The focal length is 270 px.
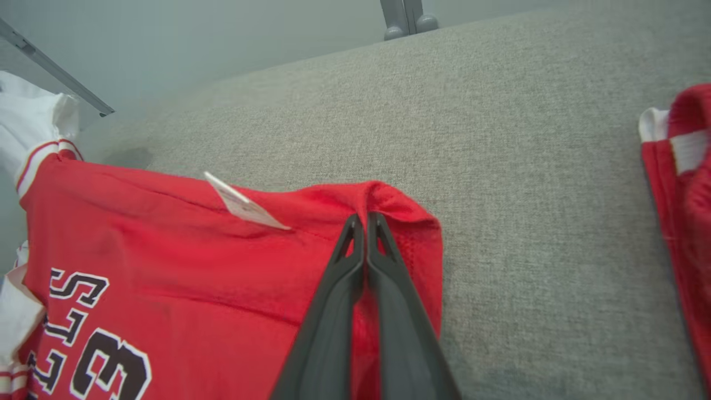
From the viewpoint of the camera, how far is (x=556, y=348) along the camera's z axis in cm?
9.7

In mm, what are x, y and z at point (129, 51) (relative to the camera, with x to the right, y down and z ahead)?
(-524, -343, 612)

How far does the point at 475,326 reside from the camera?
4.28 inches

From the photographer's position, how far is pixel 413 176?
0.503 feet

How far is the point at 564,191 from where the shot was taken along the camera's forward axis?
12.4 cm

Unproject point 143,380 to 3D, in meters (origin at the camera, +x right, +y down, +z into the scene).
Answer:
(-0.111, 0.096, 0.137)

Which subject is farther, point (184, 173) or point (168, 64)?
point (168, 64)

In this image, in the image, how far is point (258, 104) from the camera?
25.5 cm

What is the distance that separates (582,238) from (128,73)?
938 millimetres

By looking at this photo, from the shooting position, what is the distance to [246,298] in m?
0.142

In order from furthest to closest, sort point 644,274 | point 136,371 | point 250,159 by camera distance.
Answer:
point 250,159
point 136,371
point 644,274

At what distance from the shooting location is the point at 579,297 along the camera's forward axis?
0.102 meters

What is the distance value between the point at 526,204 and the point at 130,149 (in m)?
0.380

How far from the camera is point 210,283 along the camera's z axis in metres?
0.153

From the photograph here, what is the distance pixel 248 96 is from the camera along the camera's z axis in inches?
10.64

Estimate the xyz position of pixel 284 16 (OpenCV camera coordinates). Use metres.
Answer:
(-0.128, -0.336, 0.496)

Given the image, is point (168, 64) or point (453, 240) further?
point (168, 64)

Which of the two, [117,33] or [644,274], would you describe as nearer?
[644,274]

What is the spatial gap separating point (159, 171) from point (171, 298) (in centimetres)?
14.1

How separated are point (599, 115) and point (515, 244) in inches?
3.49

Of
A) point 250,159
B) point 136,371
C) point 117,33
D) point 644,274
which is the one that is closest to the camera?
point 644,274

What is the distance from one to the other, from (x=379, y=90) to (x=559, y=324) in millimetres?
177

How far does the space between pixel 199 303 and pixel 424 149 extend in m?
0.157
